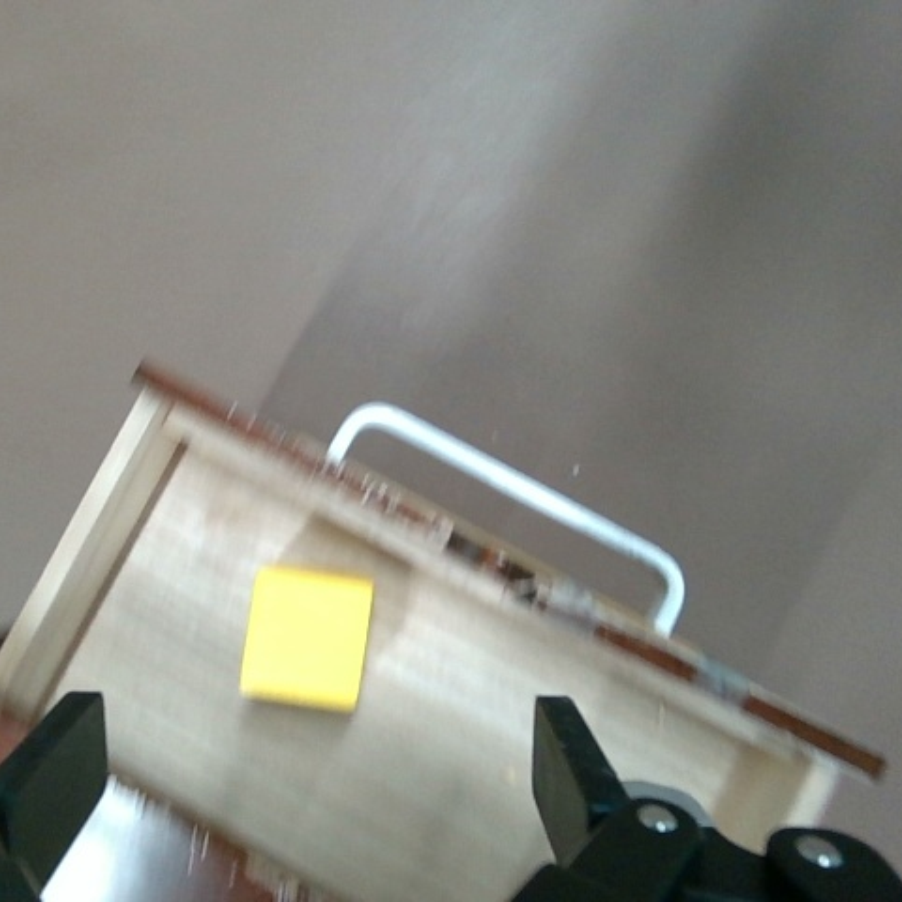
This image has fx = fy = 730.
**Figure out the distance from the fingertips to the white handle. Answer in centimeters.**
31.7

**Estimate how far the yellow block sits to the left or right of the gripper tips. Answer in centimeters. Positive means right.**
-1.4

**how far ahead of the gripper tips is the yellow block along its axis
Answer in centimeters.**
13.3

